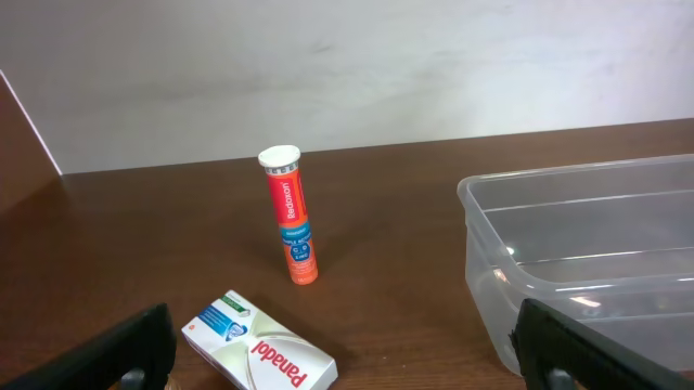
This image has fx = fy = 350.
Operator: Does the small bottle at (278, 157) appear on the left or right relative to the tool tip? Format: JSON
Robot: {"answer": "left"}
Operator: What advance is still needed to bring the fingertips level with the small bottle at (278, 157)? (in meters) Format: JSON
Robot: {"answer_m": 0.193}
